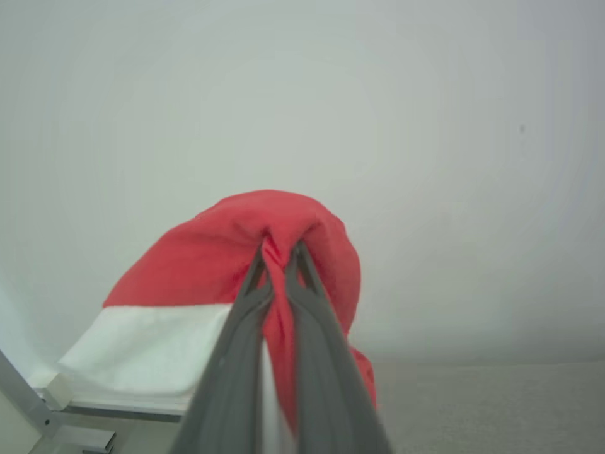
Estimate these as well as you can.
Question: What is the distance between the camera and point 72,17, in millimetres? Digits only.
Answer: 391

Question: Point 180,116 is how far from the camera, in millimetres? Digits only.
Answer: 427

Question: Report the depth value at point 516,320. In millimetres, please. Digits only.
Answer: 485

